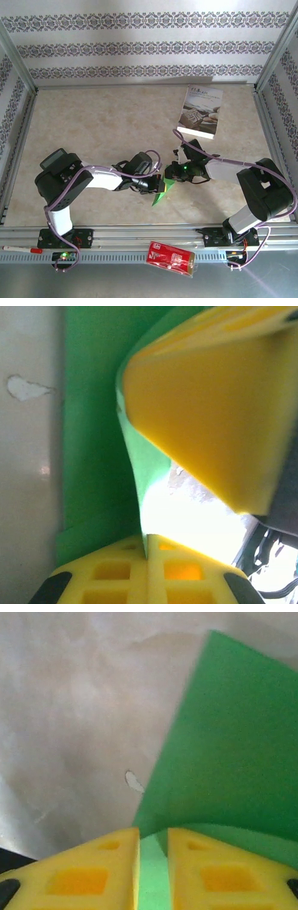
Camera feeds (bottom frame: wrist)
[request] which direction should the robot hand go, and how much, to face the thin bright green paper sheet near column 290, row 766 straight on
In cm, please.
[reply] right 3.0, then up 3.0
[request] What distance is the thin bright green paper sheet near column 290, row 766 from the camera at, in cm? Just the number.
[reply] 7.6
